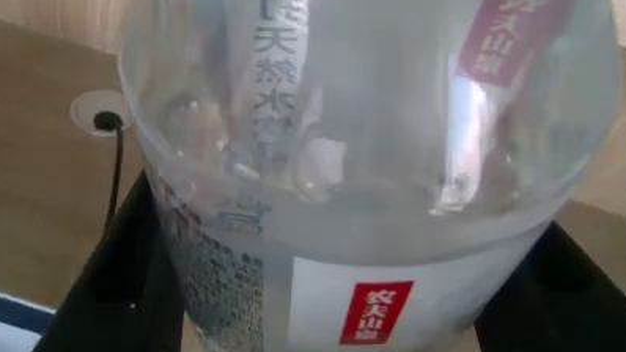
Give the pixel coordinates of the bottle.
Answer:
(367, 123)

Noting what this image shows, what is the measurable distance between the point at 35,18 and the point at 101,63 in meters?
0.075

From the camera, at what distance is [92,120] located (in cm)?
44.5

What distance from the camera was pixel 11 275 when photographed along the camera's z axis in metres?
0.334

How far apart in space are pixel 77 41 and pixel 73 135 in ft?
0.394

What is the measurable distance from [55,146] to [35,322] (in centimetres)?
20.1

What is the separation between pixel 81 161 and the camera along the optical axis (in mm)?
413

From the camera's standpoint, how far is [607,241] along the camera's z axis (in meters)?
0.565

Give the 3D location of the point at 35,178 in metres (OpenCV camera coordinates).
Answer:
(-0.219, 0.002, 0.388)

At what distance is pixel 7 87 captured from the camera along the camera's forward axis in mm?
436

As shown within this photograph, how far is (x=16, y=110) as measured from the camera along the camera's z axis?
0.424 m

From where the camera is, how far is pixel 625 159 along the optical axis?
1.714 feet

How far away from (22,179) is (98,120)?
8.9 cm

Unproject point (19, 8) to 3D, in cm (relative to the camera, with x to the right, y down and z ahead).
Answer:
(-28.4, -16.2, 47.0)

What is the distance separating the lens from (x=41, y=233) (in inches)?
14.19
